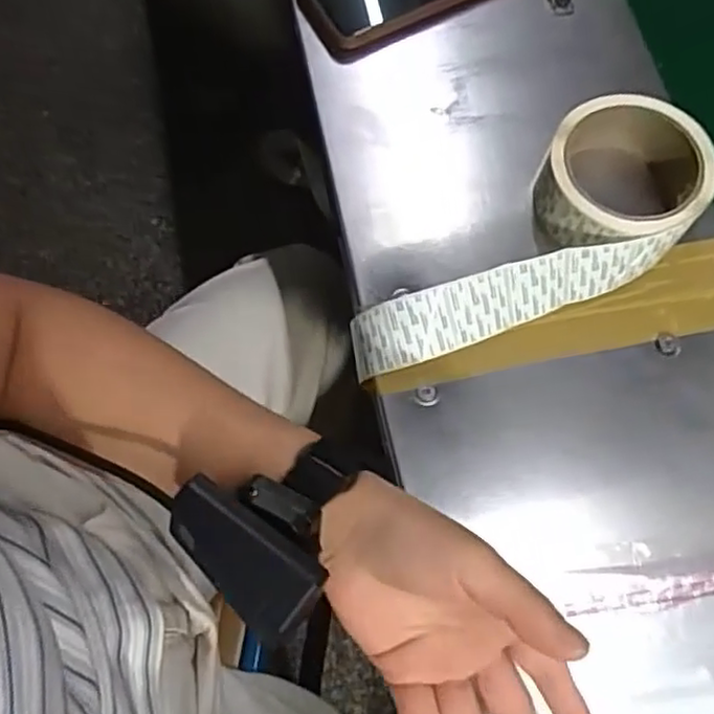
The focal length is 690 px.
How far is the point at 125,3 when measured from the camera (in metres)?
1.361

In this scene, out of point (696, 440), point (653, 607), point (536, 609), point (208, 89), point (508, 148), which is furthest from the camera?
point (208, 89)

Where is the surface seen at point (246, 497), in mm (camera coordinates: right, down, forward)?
(-46, 59, 285)

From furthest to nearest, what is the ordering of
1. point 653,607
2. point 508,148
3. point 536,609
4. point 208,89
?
point 208,89, point 508,148, point 653,607, point 536,609

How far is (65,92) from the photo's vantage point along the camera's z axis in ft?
4.516

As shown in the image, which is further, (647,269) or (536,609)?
(647,269)

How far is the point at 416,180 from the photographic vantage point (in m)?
0.461

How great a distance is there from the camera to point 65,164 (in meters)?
1.245

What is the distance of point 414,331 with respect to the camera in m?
0.406

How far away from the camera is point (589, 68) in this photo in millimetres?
481

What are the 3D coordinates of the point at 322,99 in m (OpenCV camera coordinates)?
(-0.024, -0.179, 0.482)

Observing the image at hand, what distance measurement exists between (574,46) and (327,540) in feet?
1.304

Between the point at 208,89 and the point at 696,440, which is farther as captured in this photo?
the point at 208,89

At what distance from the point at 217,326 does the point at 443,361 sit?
0.792ft

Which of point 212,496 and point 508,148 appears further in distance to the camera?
point 508,148

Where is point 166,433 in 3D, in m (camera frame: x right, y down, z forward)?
(-0.089, 0.036, 0.322)

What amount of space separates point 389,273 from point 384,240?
2.2 cm

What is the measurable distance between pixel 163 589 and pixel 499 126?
1.252ft

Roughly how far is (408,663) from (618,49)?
1.382 feet

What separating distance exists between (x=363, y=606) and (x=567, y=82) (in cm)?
37.6

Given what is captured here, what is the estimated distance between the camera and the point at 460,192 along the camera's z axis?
45.7cm

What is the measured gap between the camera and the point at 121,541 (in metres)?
0.435

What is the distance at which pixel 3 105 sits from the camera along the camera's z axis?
135.1 centimetres
